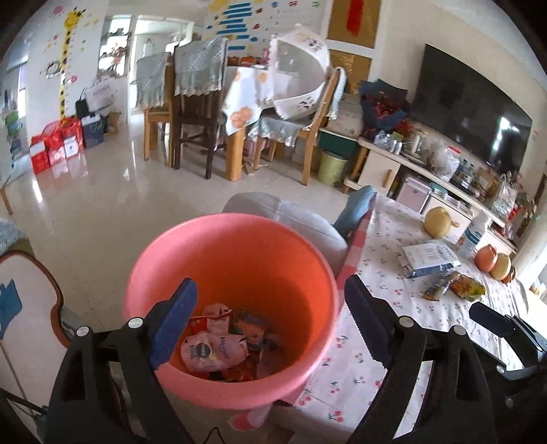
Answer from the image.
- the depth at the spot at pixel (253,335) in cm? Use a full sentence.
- In camera coordinates, the spot at pixel (253,335) has a depth of 30.4 centimeters.
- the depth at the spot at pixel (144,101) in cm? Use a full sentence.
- In camera coordinates, the spot at pixel (144,101) has a depth of 116.2 centimeters.
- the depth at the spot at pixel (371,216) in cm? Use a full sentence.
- In camera coordinates, the spot at pixel (371,216) has a depth of 43.9 centimeters.
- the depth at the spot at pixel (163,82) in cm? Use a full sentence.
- In camera coordinates, the spot at pixel (163,82) has a depth of 102.9 centimeters.
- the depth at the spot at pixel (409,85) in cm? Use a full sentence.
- In camera coordinates, the spot at pixel (409,85) has a depth of 109.3 centimeters.
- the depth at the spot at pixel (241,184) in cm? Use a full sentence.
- In camera coordinates, the spot at pixel (241,184) has a depth of 141.5 centimeters.
